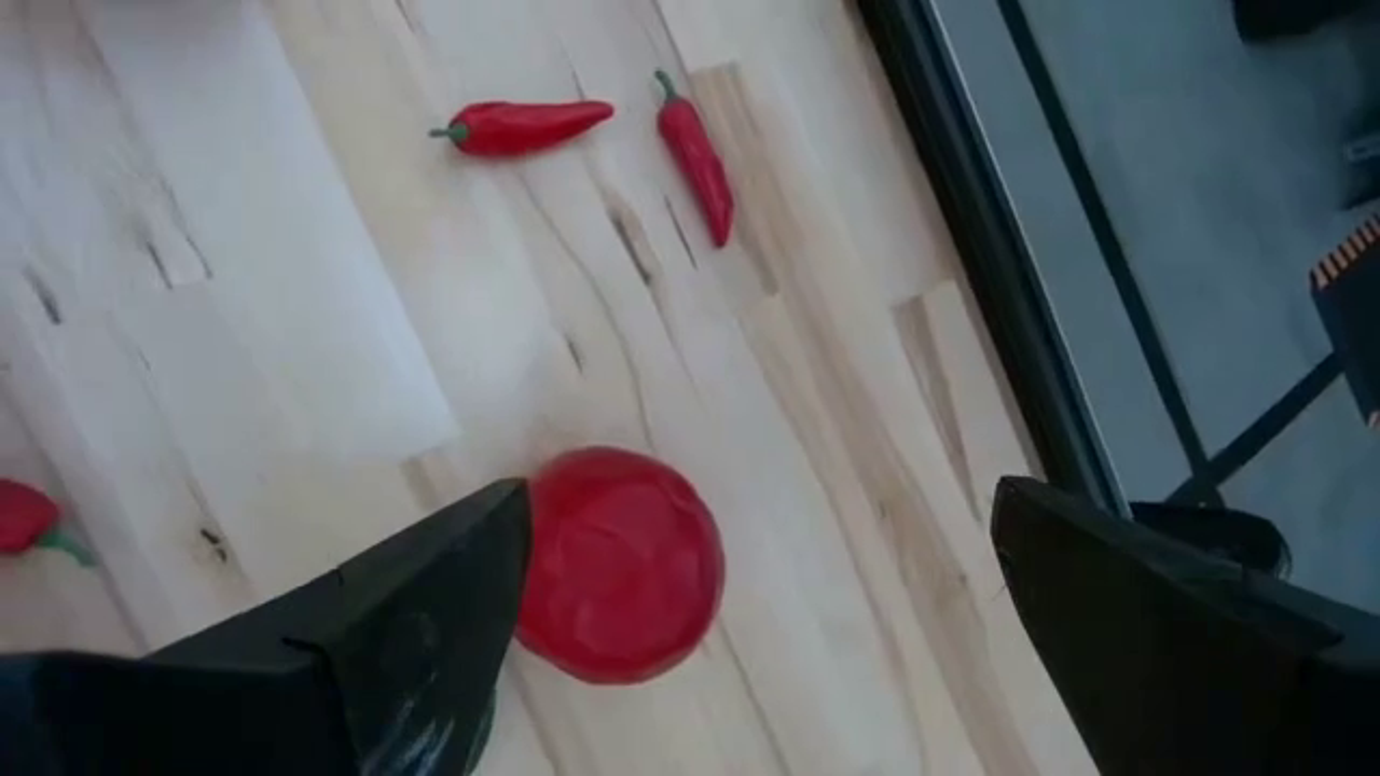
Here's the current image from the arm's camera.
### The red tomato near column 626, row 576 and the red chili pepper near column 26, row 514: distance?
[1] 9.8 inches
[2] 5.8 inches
[2] 5.8 inches

